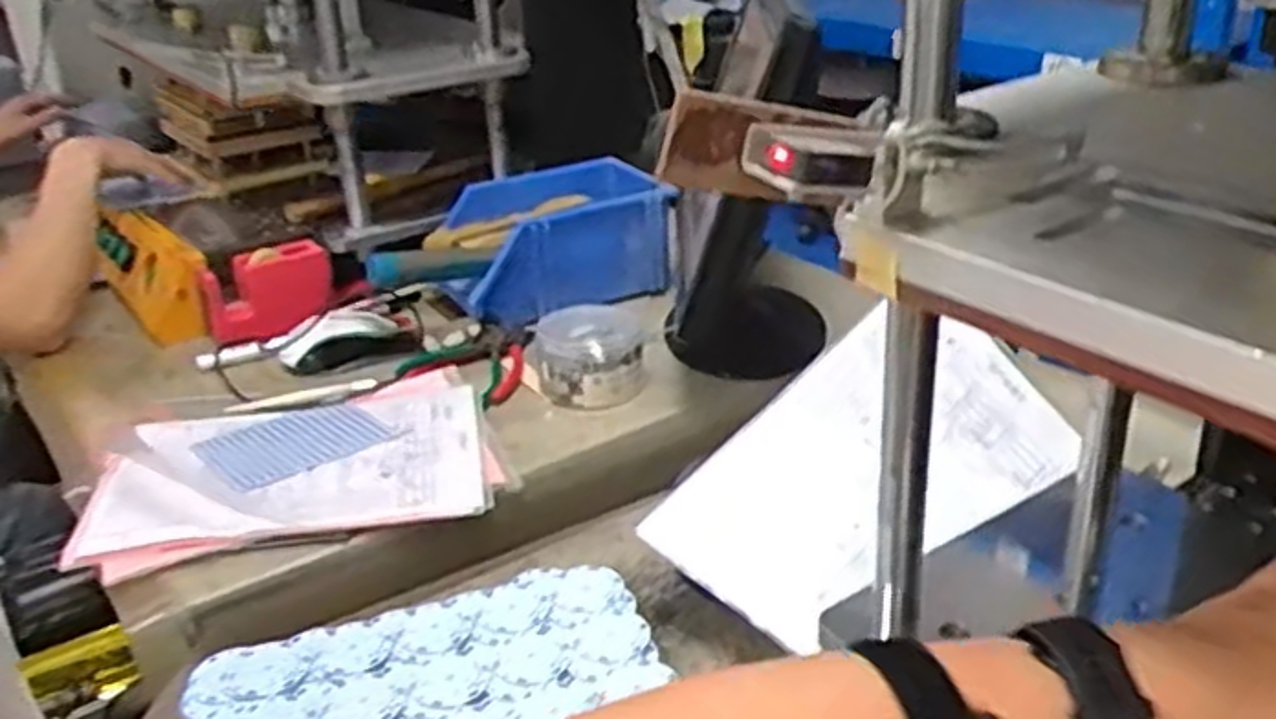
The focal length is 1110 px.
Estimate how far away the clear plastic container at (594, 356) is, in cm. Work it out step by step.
Opposite edges: (528, 356), (643, 356)
True size ≈ 10.8 cm
Size in the image = 643 - 528 = 115 px
Depth = focal length × true size / size in the image = 1110 × 10.8 / 115 = 104.2 cm
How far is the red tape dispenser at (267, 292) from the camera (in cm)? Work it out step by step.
Opposite edges: (204, 306), (333, 278)
True size ≈ 13.7 cm
Size in the image = √((333 - 204)² + (306 - 278)²) = 132 px
Depth = focal length × true size / size in the image = 1110 × 13.7 / 132 = 115.2 cm
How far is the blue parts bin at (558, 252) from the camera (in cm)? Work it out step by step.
Opposite edges: (440, 286), (669, 240)
True size ≈ 25.7 cm
Size in the image = √((669 - 440)² + (286 - 240)²) = 234 px
Depth = focal length × true size / size in the image = 1110 × 25.7 / 234 = 121.9 cm
